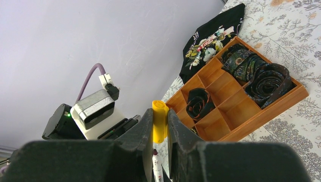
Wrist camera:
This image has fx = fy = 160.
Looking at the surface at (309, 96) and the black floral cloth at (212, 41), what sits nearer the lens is the surface at (309, 96).
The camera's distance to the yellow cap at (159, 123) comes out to fourteen centimetres.
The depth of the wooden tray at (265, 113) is thirty-six centimetres.
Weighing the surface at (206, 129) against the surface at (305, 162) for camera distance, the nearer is the surface at (305, 162).
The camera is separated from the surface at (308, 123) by thirty-three centimetres.
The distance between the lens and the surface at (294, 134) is thirty-four centimetres.
